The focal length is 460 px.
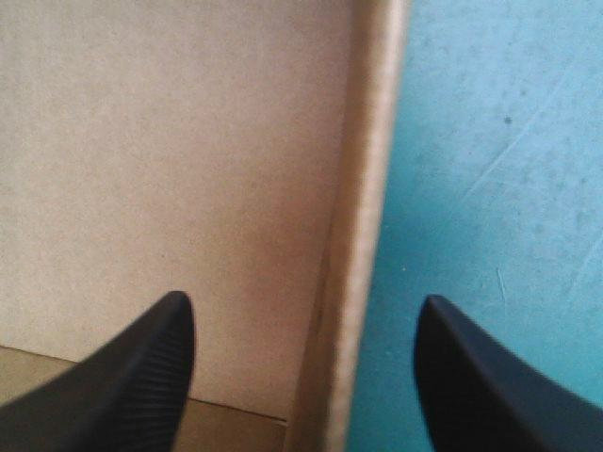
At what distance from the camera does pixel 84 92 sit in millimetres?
168

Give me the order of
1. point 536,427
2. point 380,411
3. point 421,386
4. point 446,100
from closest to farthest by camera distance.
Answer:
1. point 536,427
2. point 421,386
3. point 446,100
4. point 380,411

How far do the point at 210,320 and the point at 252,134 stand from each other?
0.242 feet

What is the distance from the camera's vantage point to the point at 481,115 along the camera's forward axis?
0.495 feet

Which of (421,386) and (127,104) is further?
(127,104)

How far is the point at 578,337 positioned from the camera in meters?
0.161

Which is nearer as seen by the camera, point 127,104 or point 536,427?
point 536,427

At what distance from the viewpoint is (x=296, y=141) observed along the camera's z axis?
6.34 inches

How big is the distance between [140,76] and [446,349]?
0.132 m

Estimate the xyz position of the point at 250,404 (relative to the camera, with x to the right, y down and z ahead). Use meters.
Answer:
(-0.020, 0.079, 0.185)

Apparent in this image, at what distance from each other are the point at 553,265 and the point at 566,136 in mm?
43

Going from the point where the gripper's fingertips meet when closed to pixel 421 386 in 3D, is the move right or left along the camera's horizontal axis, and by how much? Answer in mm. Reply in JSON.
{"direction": "right", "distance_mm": 29}

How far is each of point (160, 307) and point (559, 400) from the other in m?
0.080

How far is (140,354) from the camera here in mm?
87

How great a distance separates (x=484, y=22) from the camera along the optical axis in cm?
14.5

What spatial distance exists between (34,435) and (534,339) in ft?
0.512

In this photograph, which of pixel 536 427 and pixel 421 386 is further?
pixel 421 386

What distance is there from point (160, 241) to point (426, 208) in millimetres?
98

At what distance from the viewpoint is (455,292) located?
164 millimetres

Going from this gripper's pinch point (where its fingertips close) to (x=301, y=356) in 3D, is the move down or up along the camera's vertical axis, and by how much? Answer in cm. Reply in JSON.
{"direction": "down", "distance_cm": 2.6}

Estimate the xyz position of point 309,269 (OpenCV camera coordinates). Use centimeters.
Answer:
(0.4, 2.4, 17.0)

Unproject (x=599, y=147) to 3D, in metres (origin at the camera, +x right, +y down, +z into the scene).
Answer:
(0.094, -0.018, 0.147)

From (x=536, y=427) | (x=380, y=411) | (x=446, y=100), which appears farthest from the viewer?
(x=380, y=411)

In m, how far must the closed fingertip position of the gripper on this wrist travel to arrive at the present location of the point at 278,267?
0.051

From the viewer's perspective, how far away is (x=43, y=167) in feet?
0.580

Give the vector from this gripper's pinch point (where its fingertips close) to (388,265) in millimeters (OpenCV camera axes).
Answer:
(30, -10, 44)

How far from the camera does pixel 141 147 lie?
170 mm
